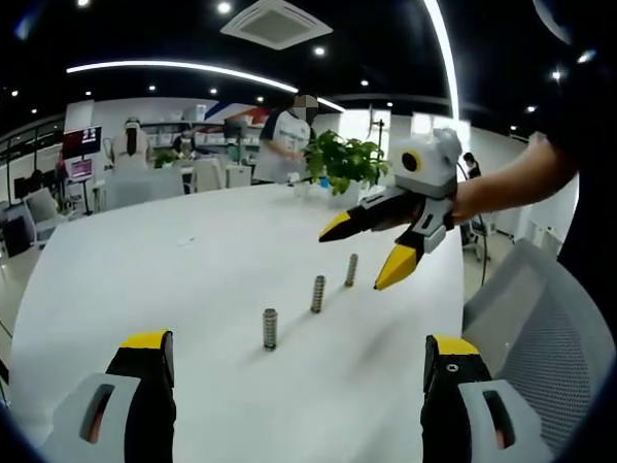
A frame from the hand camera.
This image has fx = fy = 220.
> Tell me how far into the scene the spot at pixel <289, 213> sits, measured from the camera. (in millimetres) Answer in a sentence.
The depth at the spot at pixel <289, 213> is 772 millimeters.
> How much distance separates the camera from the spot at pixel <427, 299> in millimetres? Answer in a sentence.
The camera's distance to the spot at pixel <427, 299> comes out to 331 millimeters.
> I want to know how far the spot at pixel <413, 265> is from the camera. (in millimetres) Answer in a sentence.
The spot at pixel <413, 265> appears at a camera distance of 183 millimeters.
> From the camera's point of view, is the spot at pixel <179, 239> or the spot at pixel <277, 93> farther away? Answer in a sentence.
Of the spot at pixel <277, 93> and the spot at pixel <179, 239>, the more distant from the viewpoint is the spot at pixel <277, 93>.
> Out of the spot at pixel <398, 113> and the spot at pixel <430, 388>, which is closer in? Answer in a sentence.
Between the spot at pixel <398, 113> and the spot at pixel <430, 388>, the one that comes first in depth is the spot at pixel <430, 388>.
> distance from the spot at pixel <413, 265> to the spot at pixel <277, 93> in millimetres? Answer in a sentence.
The real-world distance between the spot at pixel <413, 265> and the spot at pixel <277, 93> is approximately 5839 millimeters.
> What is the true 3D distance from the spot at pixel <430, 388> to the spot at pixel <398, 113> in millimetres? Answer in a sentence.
The actual distance between the spot at pixel <430, 388> and the spot at pixel <398, 113> is close to 5553 millimeters.
